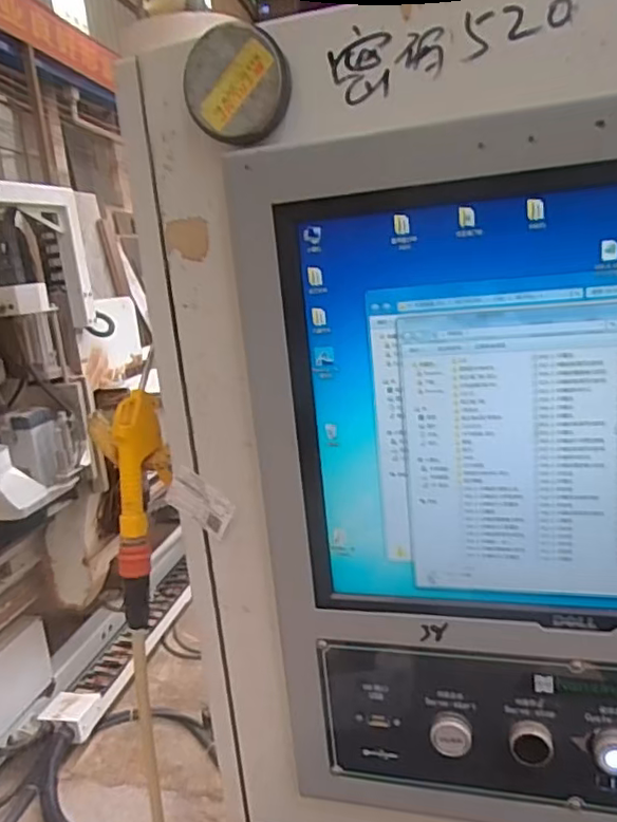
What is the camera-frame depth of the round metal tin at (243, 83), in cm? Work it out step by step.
Edge pixels: (238, 21), (238, 146)
Actual size parallel to the image plane ≈ 7.9 cm
Size in the image = 146 − 21 = 125 px
Focal length ≈ 620 px
Depth = focal length × actual size ÷ size in the image = 620 × 7.9 ÷ 125 = 39.2 cm
